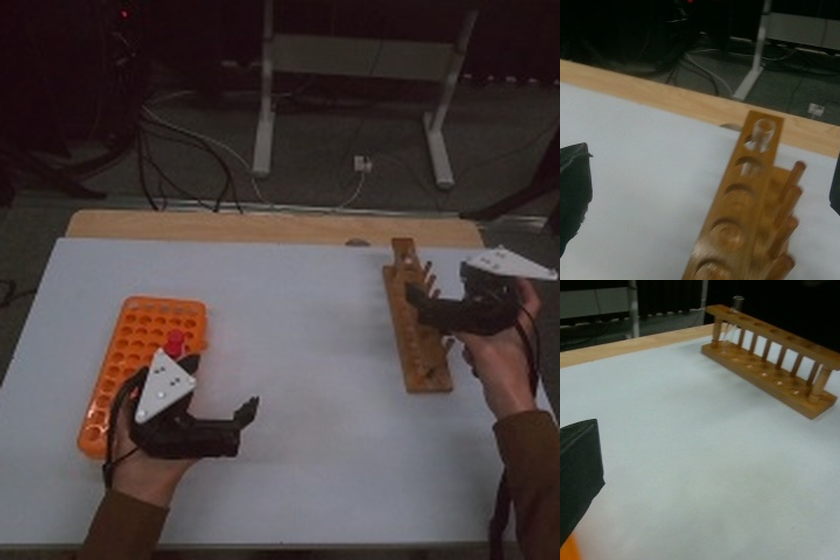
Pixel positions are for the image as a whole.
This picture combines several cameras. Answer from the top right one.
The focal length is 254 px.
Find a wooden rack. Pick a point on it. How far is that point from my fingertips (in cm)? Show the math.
Where the fingertips would meet: at (704, 159), depth ~ 11.2 cm
Wooden rack: at (741, 197), depth ~ 18.4 cm
Forward = object depth - fingertip depth = 18.4 - 11.2 = 7.2 cm
Right of the fingertips ~ 3.3 cm
Down from the fingertips ~ 3.3 cm
Distance = sqrt(forward**2 + right**2 + down**2) = sqrt(7.2**2 + 3.3**2 + 3.3**2) = 8.6 cm
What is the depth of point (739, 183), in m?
0.189
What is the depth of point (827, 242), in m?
0.243
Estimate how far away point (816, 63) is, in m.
1.783
